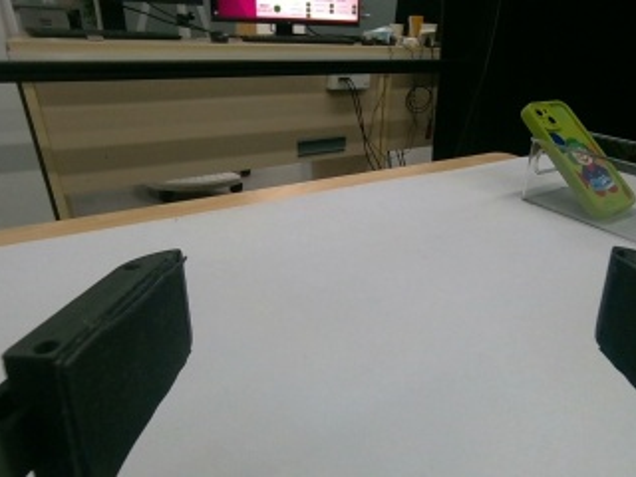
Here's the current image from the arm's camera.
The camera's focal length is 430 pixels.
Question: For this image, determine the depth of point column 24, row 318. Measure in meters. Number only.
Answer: 0.292

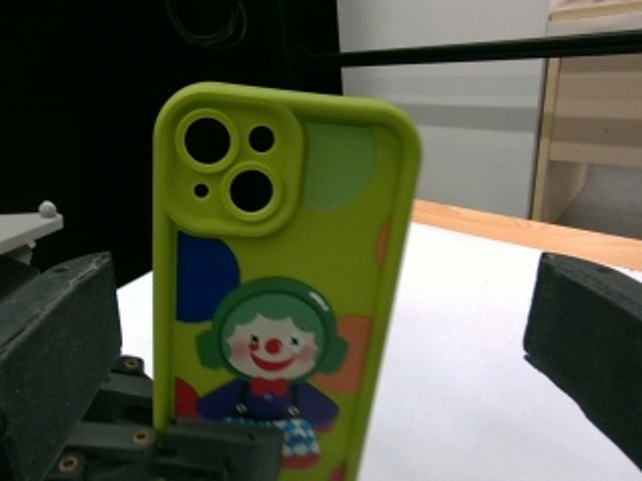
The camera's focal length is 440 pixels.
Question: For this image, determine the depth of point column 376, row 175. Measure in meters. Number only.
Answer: 0.124

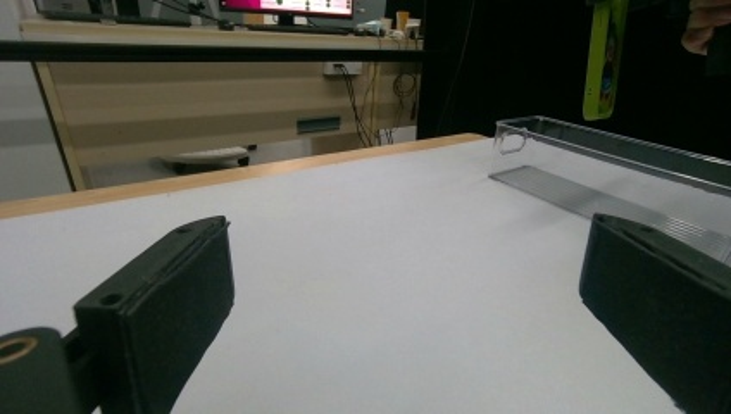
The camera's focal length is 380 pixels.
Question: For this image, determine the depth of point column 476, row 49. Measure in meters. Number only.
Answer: 1.380

